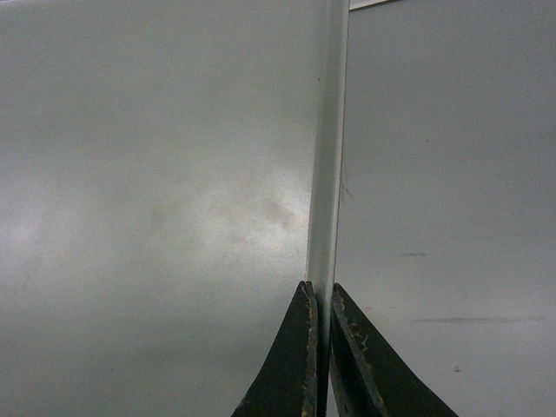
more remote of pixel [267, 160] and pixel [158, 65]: pixel [158, 65]
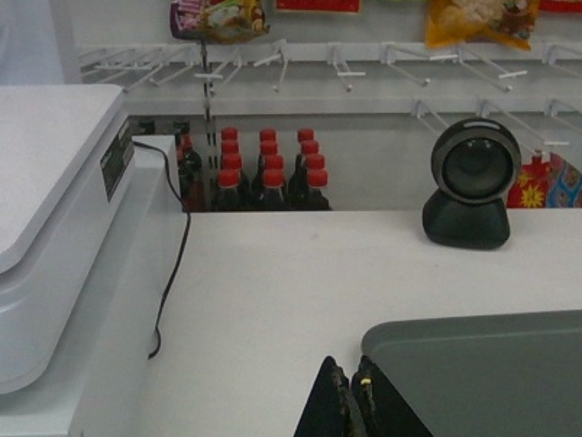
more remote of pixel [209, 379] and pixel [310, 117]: pixel [310, 117]
